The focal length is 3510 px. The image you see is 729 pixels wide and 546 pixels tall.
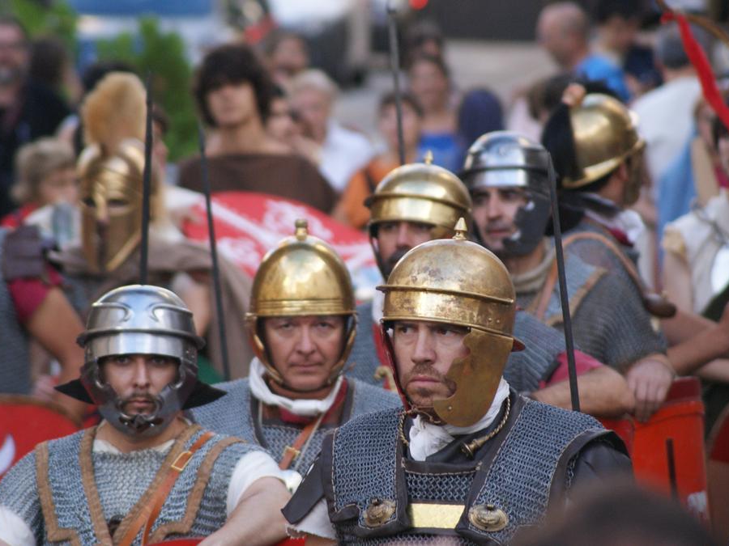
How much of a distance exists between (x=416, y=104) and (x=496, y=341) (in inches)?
475

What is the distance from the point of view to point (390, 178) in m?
13.3

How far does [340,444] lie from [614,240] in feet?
15.5

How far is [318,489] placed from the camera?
31.2 feet

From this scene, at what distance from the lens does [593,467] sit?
29.6 ft

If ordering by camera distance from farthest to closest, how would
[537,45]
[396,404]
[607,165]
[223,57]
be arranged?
[537,45] > [223,57] > [607,165] > [396,404]

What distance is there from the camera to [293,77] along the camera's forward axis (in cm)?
2460

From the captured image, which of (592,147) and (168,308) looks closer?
(168,308)

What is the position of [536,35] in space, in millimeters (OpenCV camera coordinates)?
(1999, -2757, 40737)

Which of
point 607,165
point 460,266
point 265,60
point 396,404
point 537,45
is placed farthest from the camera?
point 537,45

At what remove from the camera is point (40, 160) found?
19.0m

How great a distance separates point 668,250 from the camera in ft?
51.1

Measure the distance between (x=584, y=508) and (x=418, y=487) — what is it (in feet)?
13.9

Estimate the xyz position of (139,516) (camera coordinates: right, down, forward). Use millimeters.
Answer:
(-675, 733, 10544)

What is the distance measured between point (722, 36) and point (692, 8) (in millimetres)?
5962

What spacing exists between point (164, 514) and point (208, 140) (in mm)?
10533

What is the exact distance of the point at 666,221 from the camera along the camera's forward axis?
18.3 meters

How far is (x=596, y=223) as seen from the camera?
46.9 feet

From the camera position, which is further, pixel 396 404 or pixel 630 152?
pixel 630 152

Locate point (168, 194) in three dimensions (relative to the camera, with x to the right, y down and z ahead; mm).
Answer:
(-974, -390, 17398)

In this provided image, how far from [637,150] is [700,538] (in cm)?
997

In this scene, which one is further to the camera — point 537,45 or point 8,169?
point 537,45

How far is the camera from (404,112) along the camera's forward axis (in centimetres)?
2109
